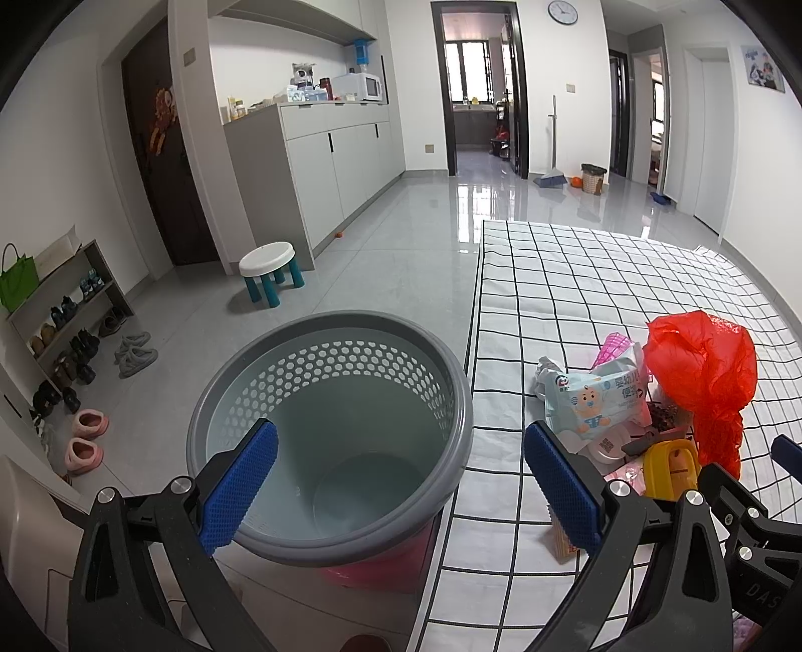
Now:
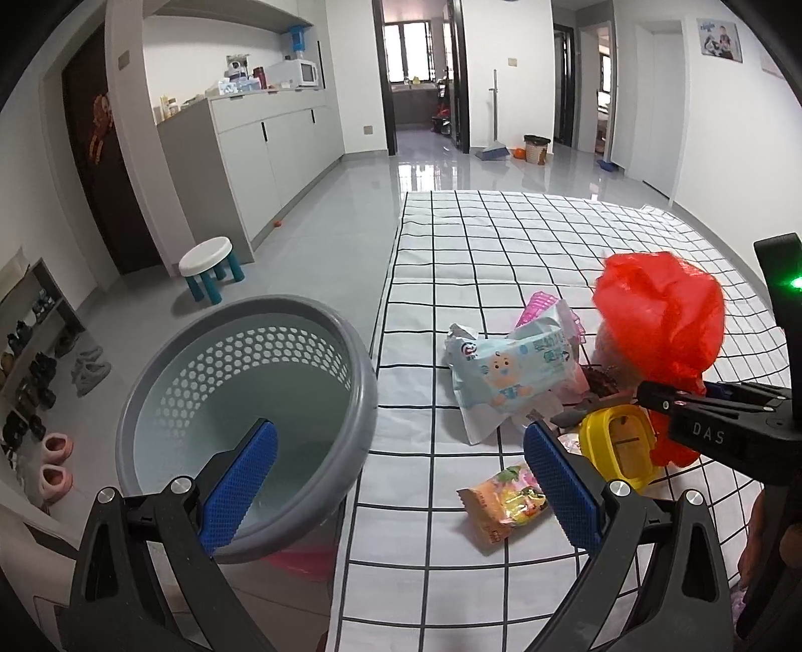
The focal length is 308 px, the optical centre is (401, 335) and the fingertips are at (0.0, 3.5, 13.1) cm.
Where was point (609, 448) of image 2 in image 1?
[668, 476]
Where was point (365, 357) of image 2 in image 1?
[464, 381]
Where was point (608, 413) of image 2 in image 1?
[668, 446]
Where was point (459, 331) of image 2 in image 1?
[549, 364]
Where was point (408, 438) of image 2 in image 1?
[500, 457]
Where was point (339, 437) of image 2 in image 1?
[445, 453]
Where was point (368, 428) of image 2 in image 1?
[468, 447]
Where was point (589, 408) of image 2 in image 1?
[652, 440]
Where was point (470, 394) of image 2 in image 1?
[559, 422]
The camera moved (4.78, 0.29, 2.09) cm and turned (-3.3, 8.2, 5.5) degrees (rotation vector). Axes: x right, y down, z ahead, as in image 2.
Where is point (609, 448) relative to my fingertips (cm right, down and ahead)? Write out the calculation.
Match in image 1: (668, 476)
Lens distortion: too large to triangulate
Estimated depth ~ 14.9 cm
Right of the camera ~ 12.9 cm
Down from the camera ~ 7.0 cm
From the fingertips = (right, down, depth) - fingertips = (12.9, 7.0, 14.9) - (0.0, 3.5, 13.1) = (12.9, 3.5, 1.8) cm
Between the fingers? no
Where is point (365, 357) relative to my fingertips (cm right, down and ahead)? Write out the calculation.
Match in image 1: (464, 381)
Lens distortion: small
With the camera's turn undone = (464, 381) rotated by (3.3, -8.2, -5.5) degrees = (422, 358)
Disparity in x = 422 - 365 = 57 px
Pixels from centre = 422 - 401 = 21 px
Depth = (focal length * move right - pixels from centre * move ahead) / disparity = (308 * 4.78 - 21 * 2.09) / 57 = (1472.24 - 43.89) / 57 = 1428.35 / 57 = 25.1 cm
Right of the camera = (x - centre x) * depth / focal length = (365 - 401) * 25.1 / 308 = -2.9 cm
Down from the camera = (y - centre y) * depth / focal length = (357 - 335) * 25.1 / 308 = 1.8 cm
From the fingertips = (right, down, depth) - fingertips = (-2.9, 1.8, 25.1) - (0.0, 3.5, 13.1) = (-2.9, -1.7, 12.0) cm
Between the fingers? no
